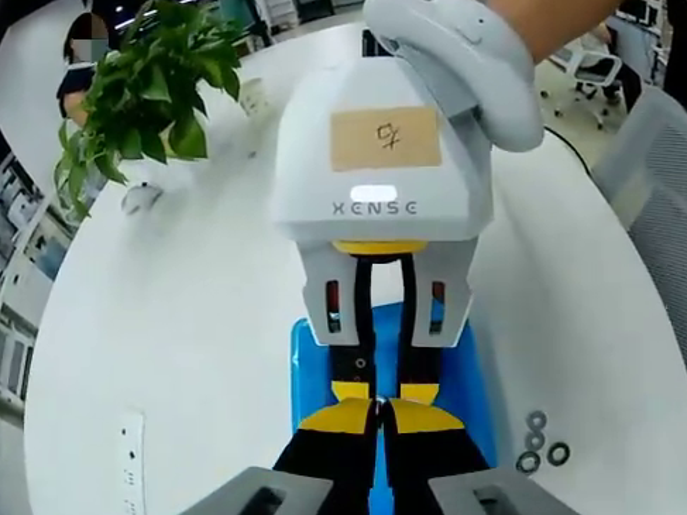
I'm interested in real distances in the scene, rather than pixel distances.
Give me the direct distance from pixel column 248, row 89 to pixel column 549, row 174.

0.572 m

which one closer to camera, pixel column 198, row 126 or pixel column 337, row 273?

pixel column 337, row 273

Estimate the distance from the camera to pixel column 248, row 89.

0.534 m

Report the depth value at pixel column 243, row 52.

2.242 m

Work out how far pixel column 237, row 452 is from the camera's viewpoint.

0.210 m

Range to pixel column 549, row 174?

0.292 m

How far away does pixel column 351, row 394 sit from the point where this was shot?

0.149 m

